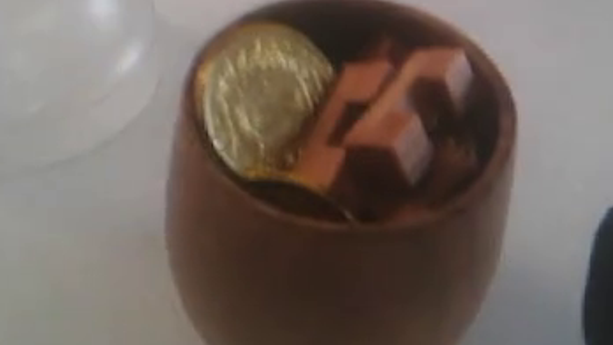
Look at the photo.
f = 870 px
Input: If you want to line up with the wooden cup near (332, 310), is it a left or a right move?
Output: right
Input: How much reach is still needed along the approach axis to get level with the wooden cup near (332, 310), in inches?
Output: about 1.3 inches
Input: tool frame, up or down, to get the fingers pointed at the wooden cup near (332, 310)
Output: down
